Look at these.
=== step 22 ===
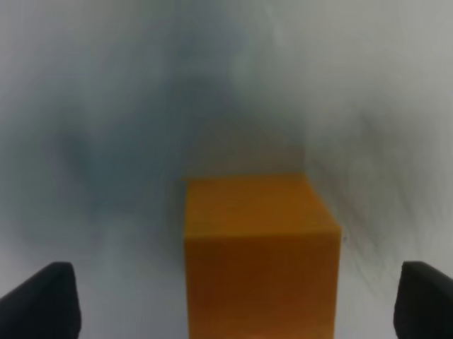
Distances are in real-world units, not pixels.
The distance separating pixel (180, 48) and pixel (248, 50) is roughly 2.2cm.
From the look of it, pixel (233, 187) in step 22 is 14.4cm from the camera.
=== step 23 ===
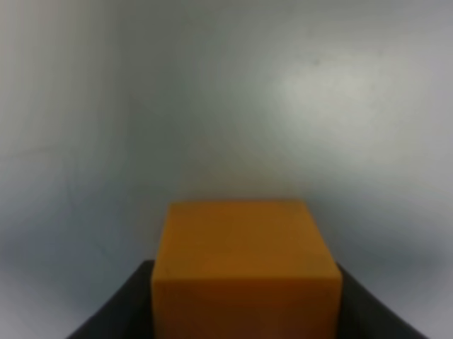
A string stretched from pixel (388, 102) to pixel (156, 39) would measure 6.5cm.
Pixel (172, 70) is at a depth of 12.1cm.
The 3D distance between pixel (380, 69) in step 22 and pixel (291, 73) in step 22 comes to 3.0cm.
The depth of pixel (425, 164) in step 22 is 15.3cm.
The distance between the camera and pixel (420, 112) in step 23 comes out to 11.7cm.
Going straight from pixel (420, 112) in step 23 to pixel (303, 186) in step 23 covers 3.7cm.
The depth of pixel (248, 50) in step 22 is 13.9cm.
